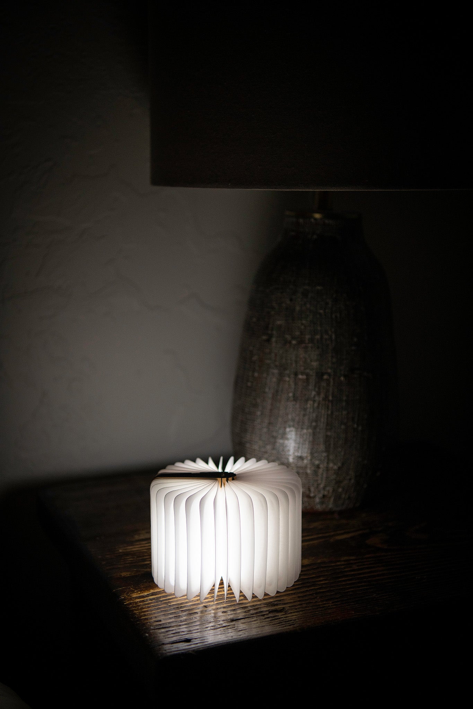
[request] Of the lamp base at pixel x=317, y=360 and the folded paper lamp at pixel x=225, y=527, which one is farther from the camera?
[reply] the lamp base
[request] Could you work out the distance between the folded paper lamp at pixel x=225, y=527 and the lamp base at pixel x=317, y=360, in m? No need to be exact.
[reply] approx. 0.3 metres
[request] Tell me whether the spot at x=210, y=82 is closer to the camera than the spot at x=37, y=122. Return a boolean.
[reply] true
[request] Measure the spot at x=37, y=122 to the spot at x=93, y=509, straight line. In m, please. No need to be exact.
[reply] approx. 0.5 metres
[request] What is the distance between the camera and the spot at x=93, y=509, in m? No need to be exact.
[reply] approx. 1.3 metres
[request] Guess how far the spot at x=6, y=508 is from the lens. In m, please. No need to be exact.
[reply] approx. 1.4 metres
